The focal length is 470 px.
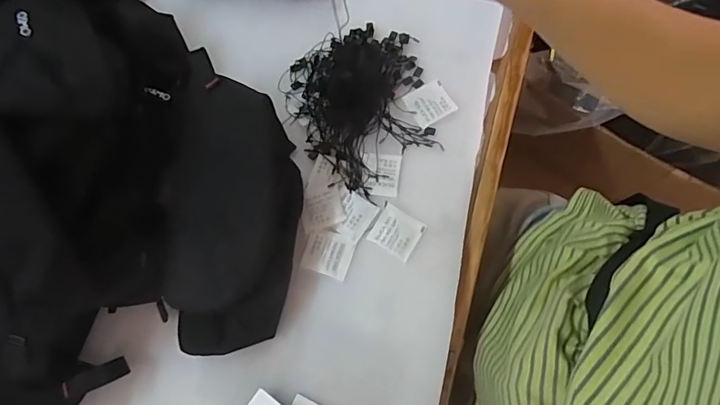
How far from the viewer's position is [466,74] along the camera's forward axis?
475mm

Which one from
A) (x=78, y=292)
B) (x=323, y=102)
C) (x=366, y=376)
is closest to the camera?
(x=78, y=292)

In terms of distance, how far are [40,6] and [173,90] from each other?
0.373 ft

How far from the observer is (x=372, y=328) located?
0.413 m

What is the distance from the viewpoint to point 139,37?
0.424 metres

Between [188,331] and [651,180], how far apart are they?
680 millimetres

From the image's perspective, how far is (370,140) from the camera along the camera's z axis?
0.451m

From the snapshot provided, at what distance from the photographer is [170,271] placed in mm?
393

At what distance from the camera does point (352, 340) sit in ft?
1.351

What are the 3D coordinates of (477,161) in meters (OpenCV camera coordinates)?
(0.112, -0.039, 0.451)

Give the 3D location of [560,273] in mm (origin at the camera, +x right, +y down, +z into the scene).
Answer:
(160, 57, 377)

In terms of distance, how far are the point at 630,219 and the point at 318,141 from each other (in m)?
0.294

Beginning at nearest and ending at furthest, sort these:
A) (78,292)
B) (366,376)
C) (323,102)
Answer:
(78,292) < (366,376) < (323,102)

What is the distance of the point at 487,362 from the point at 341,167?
0.707 feet

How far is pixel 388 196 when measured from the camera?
0.438m

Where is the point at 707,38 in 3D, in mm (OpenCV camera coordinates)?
(219, -103, 297)

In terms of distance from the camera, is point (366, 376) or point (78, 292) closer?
point (78, 292)

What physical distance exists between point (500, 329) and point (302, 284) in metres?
0.176

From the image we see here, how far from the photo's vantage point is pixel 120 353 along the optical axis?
412mm

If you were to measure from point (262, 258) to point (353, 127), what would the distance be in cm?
14.9

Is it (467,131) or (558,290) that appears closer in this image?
(558,290)

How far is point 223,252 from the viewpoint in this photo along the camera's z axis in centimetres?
41.3

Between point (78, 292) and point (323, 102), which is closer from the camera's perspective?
point (78, 292)
